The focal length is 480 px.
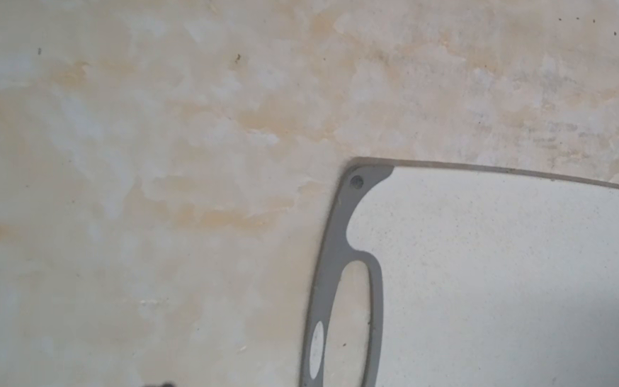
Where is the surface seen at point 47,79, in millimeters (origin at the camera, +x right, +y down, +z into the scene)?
(-117, -51, 233)

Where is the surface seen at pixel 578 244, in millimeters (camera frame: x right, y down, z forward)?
(196, 35, 329)

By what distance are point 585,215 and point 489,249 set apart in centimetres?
8.7

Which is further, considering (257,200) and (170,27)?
(257,200)

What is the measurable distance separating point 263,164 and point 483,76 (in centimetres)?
15.2

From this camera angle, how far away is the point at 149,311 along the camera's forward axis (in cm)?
25.7

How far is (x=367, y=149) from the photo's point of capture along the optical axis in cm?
27.8

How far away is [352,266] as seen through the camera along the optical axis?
0.284 metres

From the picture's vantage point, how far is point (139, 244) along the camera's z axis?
252mm

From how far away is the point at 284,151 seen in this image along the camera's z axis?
0.265m

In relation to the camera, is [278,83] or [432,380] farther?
[432,380]

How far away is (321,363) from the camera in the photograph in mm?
285

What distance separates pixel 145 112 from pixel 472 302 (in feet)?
0.729

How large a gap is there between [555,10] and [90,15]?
28.9 cm

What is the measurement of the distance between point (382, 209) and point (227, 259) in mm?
90

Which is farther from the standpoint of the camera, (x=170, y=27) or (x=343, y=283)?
(x=343, y=283)

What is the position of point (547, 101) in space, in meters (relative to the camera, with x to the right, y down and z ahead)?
(0.168, -0.060, 0.310)

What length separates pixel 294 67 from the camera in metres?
0.261

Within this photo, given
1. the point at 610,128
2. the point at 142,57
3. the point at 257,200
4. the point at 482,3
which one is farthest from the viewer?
the point at 610,128

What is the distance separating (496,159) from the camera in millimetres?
303

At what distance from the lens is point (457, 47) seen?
11.29 inches

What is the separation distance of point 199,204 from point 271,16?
0.100m

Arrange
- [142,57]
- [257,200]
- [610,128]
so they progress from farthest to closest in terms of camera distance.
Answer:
[610,128]
[257,200]
[142,57]
